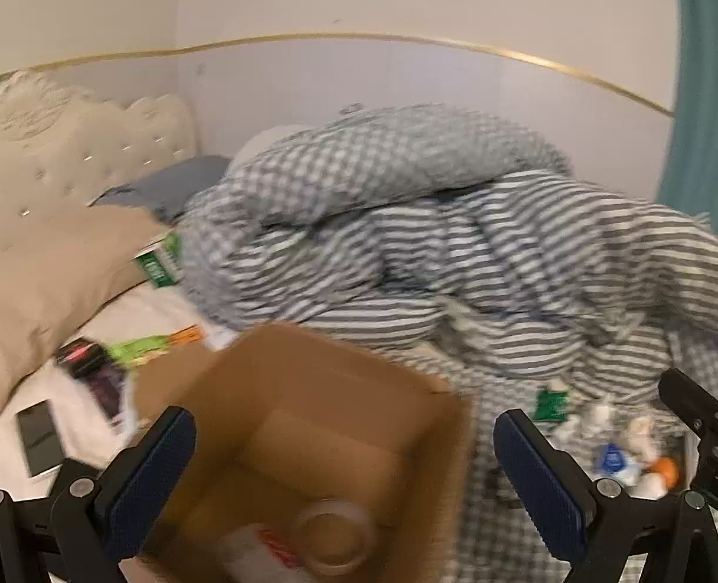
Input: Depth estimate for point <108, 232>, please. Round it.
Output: 67 cm
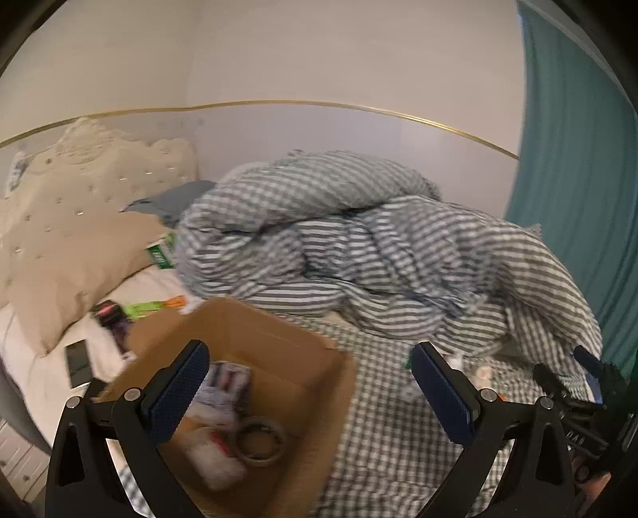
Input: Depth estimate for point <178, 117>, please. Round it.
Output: 121 cm
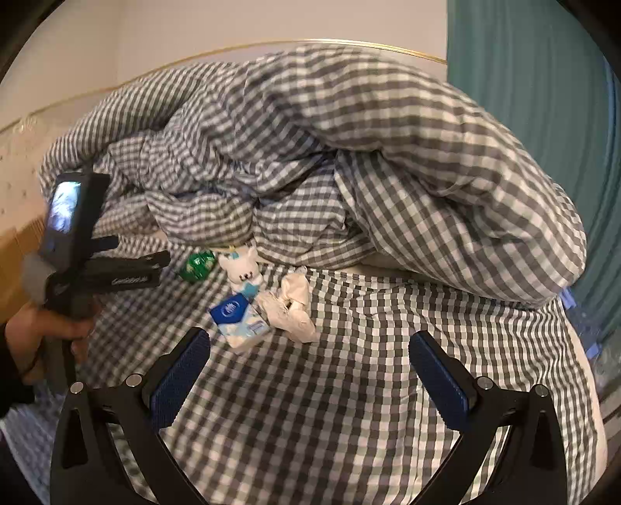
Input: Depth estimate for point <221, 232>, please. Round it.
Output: 40 cm
